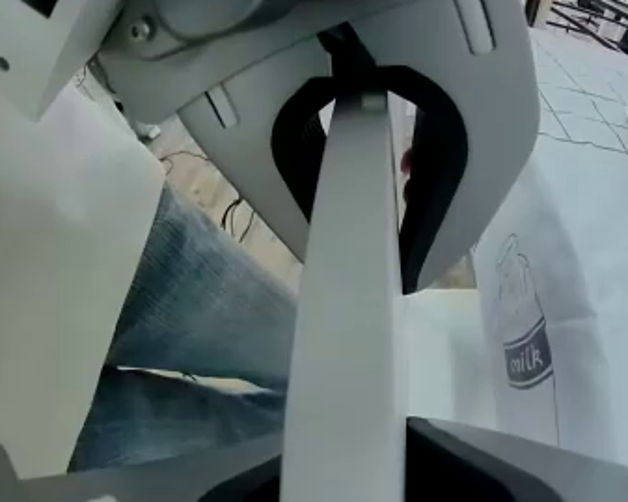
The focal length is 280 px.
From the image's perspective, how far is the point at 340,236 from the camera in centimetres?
7.2

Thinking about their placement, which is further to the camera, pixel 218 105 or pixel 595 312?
pixel 595 312

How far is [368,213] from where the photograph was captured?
0.074 meters

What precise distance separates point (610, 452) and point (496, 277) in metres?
0.202

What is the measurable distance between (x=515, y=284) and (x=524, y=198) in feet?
0.248

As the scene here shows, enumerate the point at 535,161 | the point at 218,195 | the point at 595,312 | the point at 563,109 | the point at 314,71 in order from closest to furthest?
the point at 314,71
the point at 595,312
the point at 535,161
the point at 563,109
the point at 218,195

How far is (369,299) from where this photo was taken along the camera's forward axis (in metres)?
0.060

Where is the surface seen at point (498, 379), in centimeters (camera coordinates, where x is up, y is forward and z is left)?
(-13.0, 22.5, -18.1)

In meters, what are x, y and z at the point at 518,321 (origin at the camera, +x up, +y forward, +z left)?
(-0.059, 0.190, -0.170)

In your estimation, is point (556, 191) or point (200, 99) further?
point (556, 191)

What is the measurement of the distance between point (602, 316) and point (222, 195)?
1498 mm

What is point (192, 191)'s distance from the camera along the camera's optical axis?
1.514m

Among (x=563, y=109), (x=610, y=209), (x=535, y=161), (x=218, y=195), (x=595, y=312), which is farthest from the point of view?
(x=218, y=195)

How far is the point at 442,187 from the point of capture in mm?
77

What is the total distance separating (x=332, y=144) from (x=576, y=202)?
17.3 cm

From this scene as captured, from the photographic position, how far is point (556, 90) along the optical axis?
0.701 feet

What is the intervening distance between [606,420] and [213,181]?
1654 mm

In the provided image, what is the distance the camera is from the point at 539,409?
139mm

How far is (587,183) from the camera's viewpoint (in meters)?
0.142

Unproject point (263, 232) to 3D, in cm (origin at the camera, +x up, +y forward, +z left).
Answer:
(7.9, 121.7, 21.3)

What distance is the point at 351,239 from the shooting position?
0.070 meters

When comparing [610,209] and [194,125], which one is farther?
[610,209]
